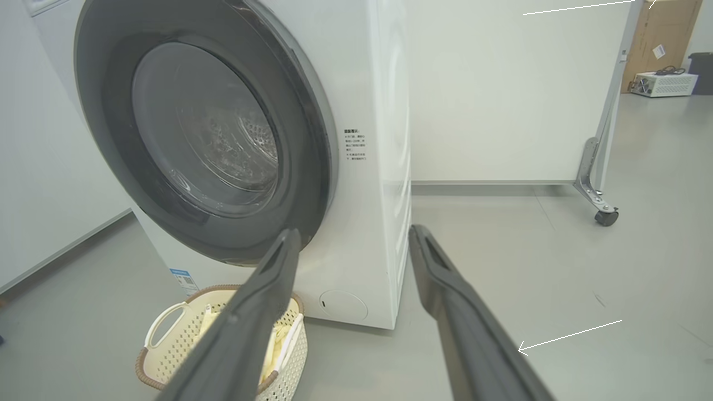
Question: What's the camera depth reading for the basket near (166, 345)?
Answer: Around 0.530 m.

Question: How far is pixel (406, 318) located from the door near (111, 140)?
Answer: They're about 0.692 m apart.

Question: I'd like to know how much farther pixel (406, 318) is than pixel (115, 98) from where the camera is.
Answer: Looks like 0.186 m.

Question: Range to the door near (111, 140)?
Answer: Depth: 0.486 m.

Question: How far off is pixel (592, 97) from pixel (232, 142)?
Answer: My estimate is 1.020 m.

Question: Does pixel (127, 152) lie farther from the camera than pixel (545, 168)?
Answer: No

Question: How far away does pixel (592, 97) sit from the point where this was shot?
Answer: 0.821 m.

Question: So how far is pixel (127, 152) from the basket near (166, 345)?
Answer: I'd say 0.377 m.

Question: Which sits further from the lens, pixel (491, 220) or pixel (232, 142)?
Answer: Pixel (491, 220) is the more distant one.

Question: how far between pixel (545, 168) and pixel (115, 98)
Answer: They're about 1.174 m apart.

